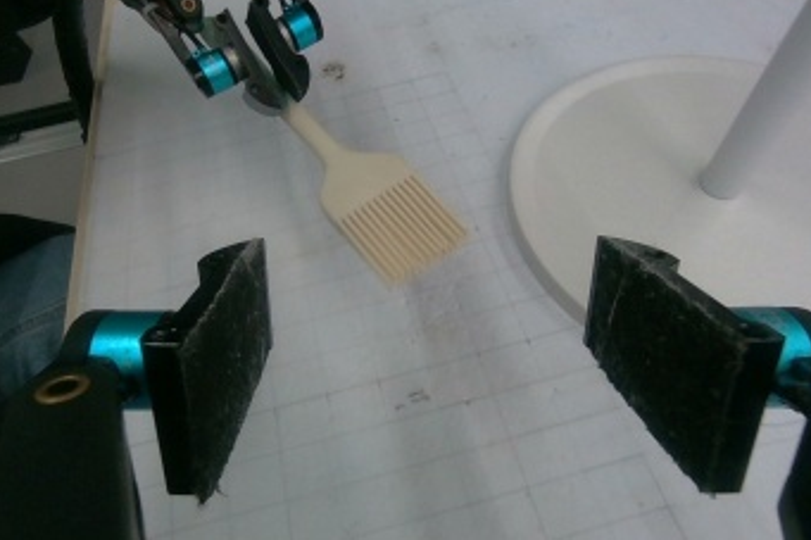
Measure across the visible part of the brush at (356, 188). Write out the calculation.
True size ≈ 3.1 cm
Opposite edges: (328, 214), (396, 154)
Size in pixels = √((396 − 328)² + (214 − 154)²) = 91 px
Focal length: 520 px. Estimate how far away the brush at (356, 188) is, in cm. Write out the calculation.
Depth = focal length × true size / size in pixels = 520 × 3.1 / 91 = 17.7 cm
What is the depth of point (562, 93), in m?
0.307
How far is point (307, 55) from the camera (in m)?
0.375
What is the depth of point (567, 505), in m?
0.196
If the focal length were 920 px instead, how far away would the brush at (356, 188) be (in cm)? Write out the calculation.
Depth = focal length × true size / size in pixels = 920 × 3.1 / 91 = 31.3 cm
